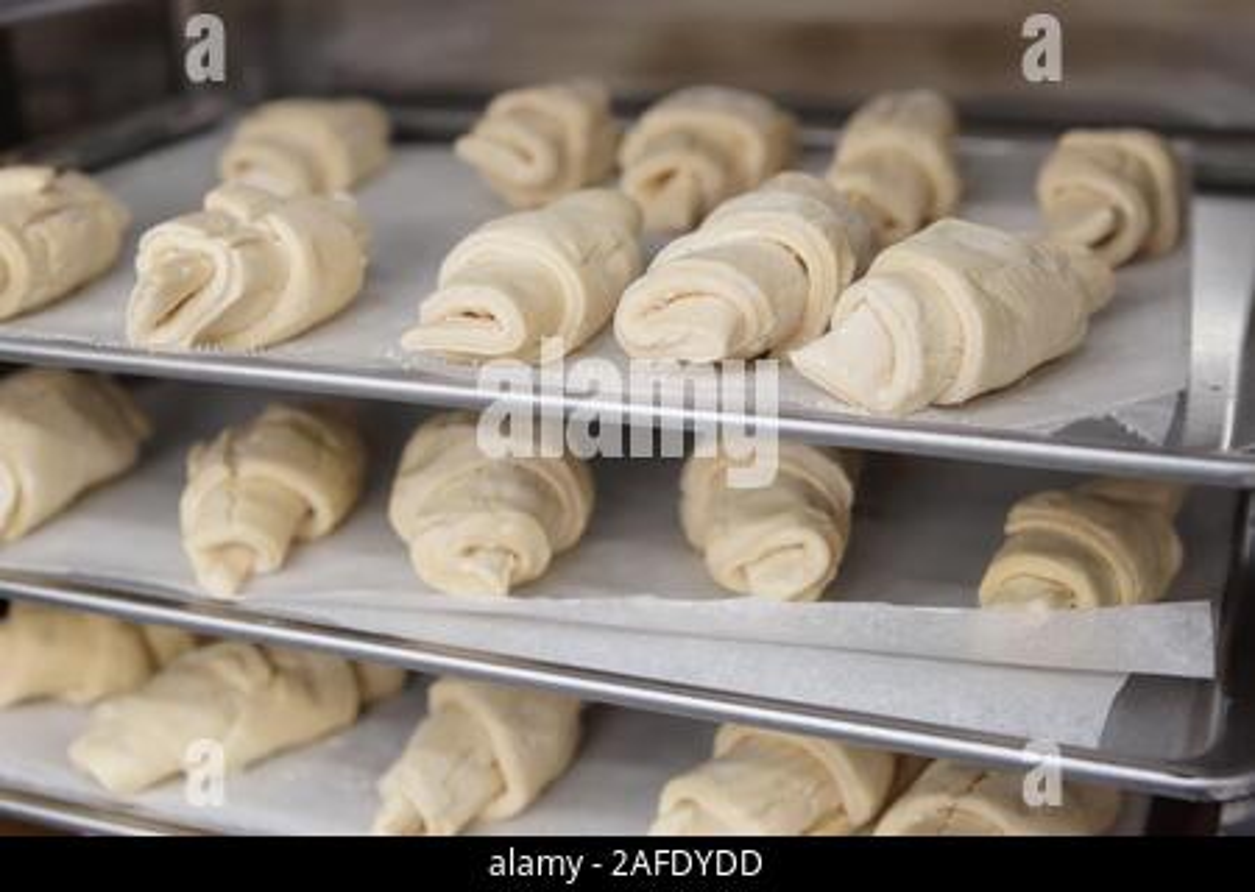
[request] Would a 120 mm slot accommodate the unbaked croissant at pixel [218, 712] widthwise? True or false?
[reply] true
[request] Would a 100 mm slot accommodate the crescent-shaped dough at pixel [955, 319] widthwise? True or false?
[reply] true
[request] What's the straight distance from the crescent-shaped dough at pixel [955, 319] over to the unbaked croissant at pixel [218, 712]? Measure in mm.
[reply] 353 mm
